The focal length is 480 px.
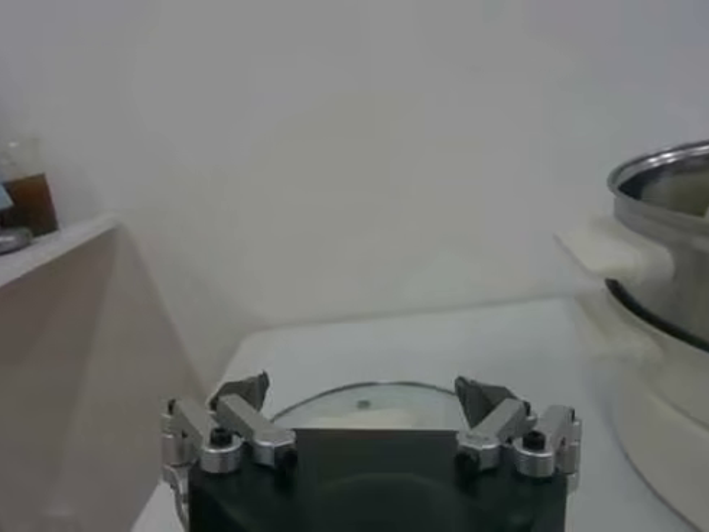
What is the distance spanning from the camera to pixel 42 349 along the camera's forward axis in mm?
788

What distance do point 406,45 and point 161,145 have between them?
355 millimetres

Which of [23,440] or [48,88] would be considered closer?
[48,88]

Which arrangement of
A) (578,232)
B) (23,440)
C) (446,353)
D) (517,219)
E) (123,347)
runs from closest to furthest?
(578,232), (446,353), (517,219), (123,347), (23,440)

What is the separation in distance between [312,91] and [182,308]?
0.380 metres

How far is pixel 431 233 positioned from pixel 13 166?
55.6 cm

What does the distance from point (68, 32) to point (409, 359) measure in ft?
2.013

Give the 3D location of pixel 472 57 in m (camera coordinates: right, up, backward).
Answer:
(0.142, 0.250, -0.571)

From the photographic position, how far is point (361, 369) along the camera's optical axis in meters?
0.569

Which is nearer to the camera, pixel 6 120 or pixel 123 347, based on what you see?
pixel 6 120

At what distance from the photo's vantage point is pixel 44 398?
0.823 metres

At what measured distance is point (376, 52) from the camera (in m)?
0.582

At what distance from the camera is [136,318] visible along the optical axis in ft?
2.454

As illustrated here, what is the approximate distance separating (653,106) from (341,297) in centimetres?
45.9

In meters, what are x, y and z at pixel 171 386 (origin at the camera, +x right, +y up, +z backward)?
(-0.306, -0.201, -0.784)

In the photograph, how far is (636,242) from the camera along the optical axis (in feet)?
0.942

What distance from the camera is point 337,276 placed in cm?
68.4

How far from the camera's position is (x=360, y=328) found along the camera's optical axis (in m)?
0.659

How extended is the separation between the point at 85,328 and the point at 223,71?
0.471 meters

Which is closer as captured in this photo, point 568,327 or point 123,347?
point 568,327

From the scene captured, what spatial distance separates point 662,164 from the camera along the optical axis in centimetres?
38.9

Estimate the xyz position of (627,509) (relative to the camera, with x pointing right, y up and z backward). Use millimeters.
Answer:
(197, -176, -342)

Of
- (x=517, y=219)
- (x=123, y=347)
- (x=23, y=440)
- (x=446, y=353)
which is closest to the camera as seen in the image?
(x=446, y=353)
